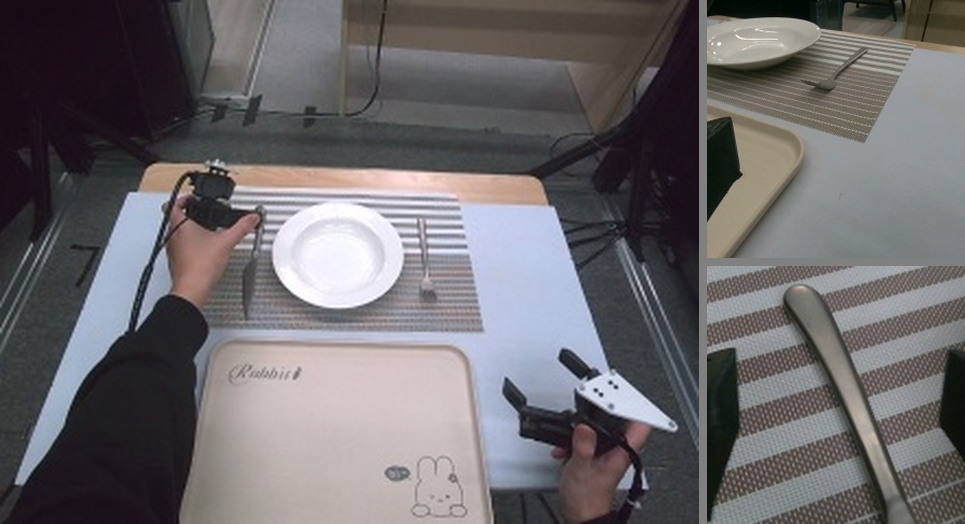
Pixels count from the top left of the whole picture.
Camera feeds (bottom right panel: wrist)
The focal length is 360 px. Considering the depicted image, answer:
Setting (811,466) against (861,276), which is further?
(861,276)

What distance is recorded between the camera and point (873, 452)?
15.4cm

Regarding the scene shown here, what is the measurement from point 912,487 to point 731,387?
0.309 ft

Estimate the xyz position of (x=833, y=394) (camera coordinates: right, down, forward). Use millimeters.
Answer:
(-2, -1, 164)

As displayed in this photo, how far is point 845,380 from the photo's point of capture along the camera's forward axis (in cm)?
16.2

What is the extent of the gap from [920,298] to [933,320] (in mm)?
14

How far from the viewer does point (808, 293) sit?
174mm

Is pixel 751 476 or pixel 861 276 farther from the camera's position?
pixel 861 276

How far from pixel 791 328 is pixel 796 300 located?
0.01m

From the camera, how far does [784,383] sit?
0.16 m

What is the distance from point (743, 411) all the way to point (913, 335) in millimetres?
89

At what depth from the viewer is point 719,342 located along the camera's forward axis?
0.540 feet

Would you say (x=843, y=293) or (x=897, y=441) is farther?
(x=843, y=293)

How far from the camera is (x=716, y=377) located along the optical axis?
0.09 metres

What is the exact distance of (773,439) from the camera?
0.15m

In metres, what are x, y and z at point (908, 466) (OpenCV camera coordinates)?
(0.030, 0.030, 0.158)

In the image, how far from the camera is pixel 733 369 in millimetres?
98
